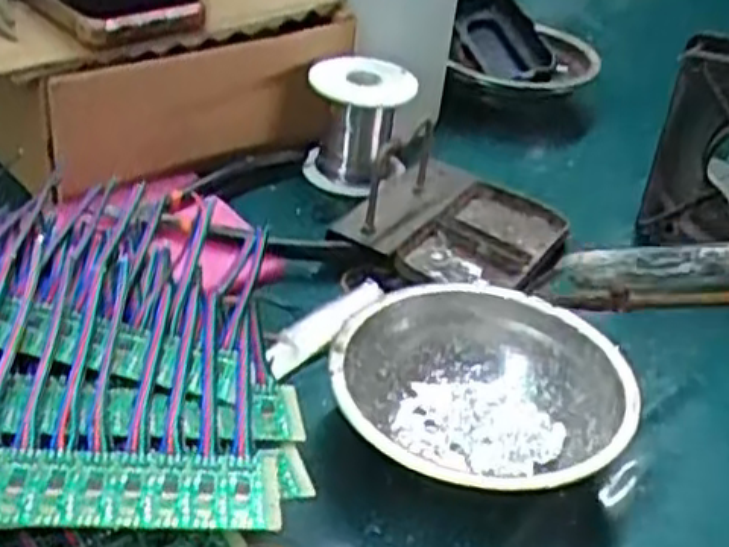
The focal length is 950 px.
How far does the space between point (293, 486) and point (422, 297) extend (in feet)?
0.48

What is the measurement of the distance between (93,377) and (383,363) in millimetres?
141

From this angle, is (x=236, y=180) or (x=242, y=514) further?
(x=236, y=180)

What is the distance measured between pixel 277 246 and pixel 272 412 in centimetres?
17.8

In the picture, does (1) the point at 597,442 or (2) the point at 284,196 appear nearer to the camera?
(1) the point at 597,442

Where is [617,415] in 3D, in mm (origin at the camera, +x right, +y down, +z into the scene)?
(104, 59, 392)

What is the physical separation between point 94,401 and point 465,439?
6.46 inches

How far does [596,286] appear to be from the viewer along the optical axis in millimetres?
328

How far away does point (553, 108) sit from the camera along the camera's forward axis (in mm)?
686

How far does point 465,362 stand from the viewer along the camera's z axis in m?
0.46

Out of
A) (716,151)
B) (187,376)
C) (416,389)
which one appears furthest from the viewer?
(716,151)

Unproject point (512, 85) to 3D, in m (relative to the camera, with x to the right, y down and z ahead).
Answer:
(0.107, -0.136, 0.687)

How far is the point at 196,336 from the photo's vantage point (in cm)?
37.9

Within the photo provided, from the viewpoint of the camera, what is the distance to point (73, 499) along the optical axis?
30.1cm

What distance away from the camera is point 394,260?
0.51 m

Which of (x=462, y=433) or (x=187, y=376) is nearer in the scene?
(x=187, y=376)

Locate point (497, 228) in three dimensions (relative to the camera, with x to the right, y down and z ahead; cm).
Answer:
(8.0, -2.7, 57.4)

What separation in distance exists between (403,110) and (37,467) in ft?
1.13

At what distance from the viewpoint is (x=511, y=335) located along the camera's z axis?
45.3 centimetres

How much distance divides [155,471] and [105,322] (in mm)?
77

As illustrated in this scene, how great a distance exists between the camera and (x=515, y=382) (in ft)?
1.47

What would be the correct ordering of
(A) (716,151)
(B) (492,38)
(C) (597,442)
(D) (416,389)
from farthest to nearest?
(B) (492,38) > (A) (716,151) > (D) (416,389) > (C) (597,442)

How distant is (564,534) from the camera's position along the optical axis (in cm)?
38.1
